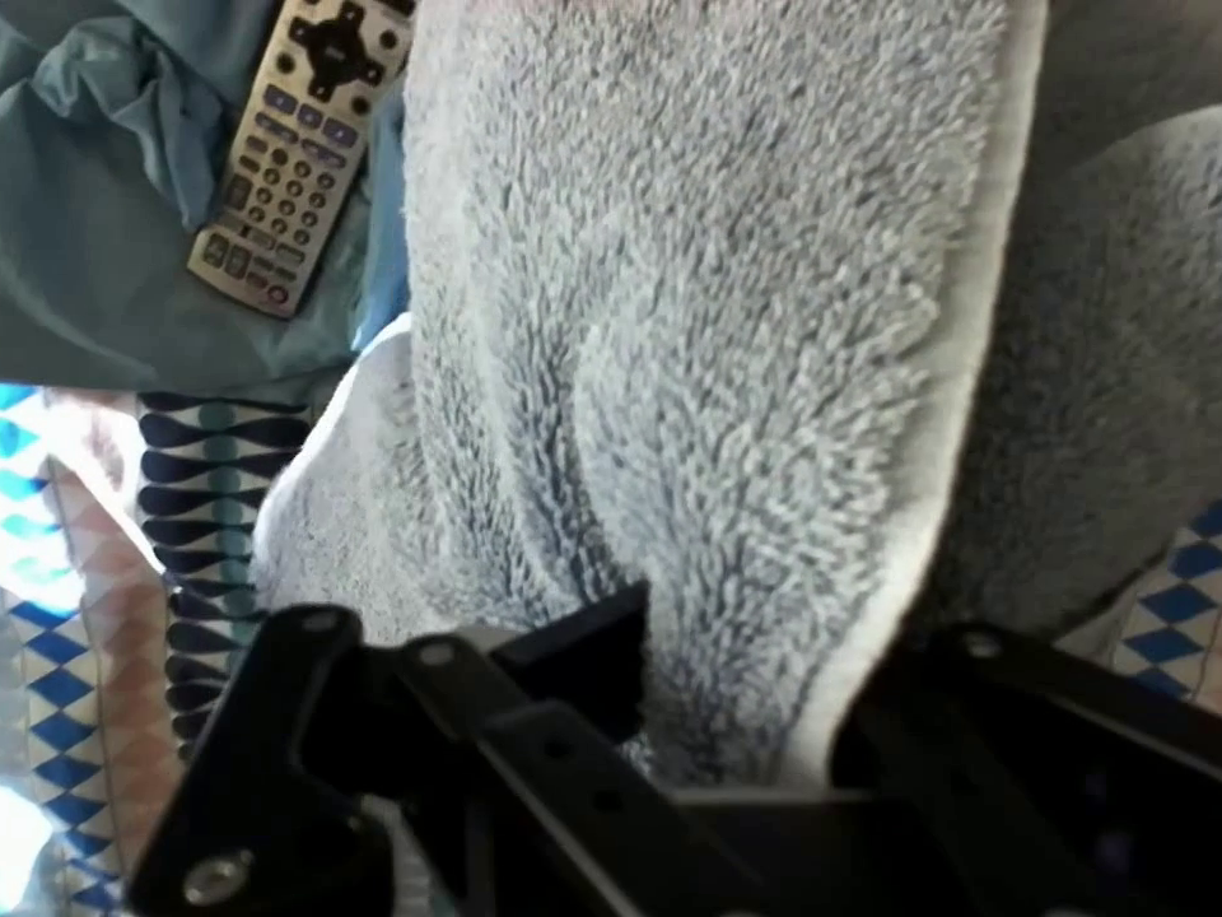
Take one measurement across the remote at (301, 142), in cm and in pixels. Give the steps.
True size ≈ 5.4 cm
Edge pixels: (241, 118), (362, 167)
Size in pixels = √((362 - 241)² + (167 - 118)²) = 131 px
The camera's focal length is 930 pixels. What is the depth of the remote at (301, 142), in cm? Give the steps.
Distance = focal length · true size / size in pixels = 930 · 5.4 / 131 = 38.3 cm
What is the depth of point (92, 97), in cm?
38.3
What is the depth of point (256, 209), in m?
0.41
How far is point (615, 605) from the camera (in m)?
0.13
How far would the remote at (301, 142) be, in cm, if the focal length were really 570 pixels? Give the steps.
Distance = focal length · true size / size in pixels = 570 · 5.4 / 131 = 23.5 cm
